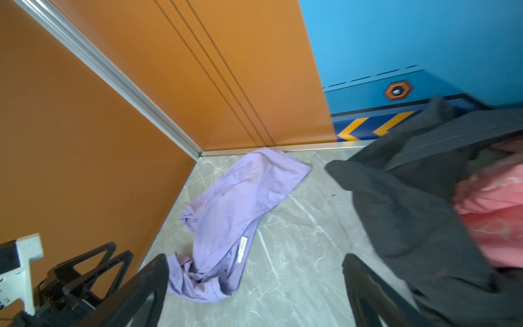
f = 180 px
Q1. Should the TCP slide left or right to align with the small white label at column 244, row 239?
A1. Left, no doubt.

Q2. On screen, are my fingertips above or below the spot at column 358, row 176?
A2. In the image, the fingertips are below the spot at column 358, row 176.

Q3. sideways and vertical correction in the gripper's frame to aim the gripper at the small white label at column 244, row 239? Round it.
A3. Shift 3 centimetres to the left and 29 centimetres down.

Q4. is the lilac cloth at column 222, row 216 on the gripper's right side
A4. No

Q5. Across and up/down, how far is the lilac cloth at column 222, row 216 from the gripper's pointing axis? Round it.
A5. In the gripper's frame, pointing the fingers straight at the lilac cloth at column 222, row 216 calls for a shift of 9 centimetres to the left and 28 centimetres down.

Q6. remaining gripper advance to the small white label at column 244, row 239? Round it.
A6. Looks like 27 centimetres.

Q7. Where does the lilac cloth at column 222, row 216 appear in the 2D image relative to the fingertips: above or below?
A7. The lilac cloth at column 222, row 216 appears above the fingertips in the 2D image.

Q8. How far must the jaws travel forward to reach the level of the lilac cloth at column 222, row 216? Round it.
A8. Approx. 33 centimetres.

